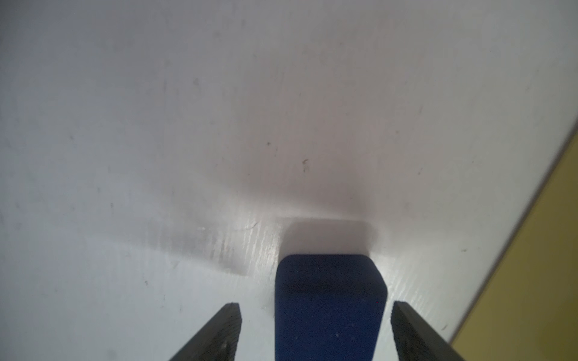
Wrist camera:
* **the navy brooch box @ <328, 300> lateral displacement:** 0.01 metres to the right
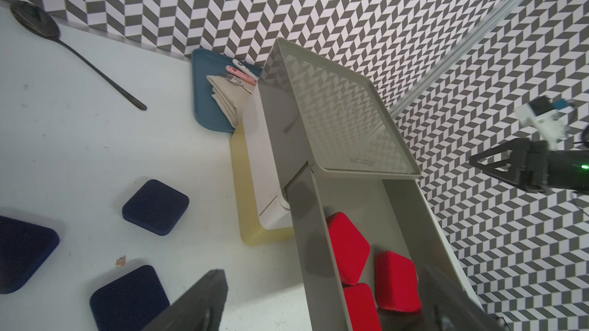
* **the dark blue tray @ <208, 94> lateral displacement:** 0.21 metres to the left
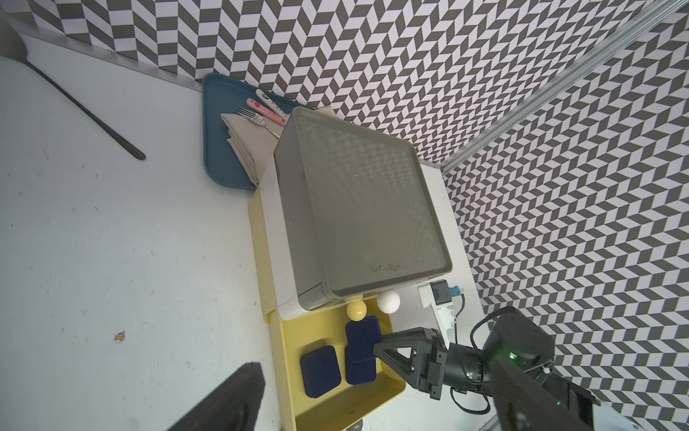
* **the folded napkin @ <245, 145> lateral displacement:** 0.21 metres to the left
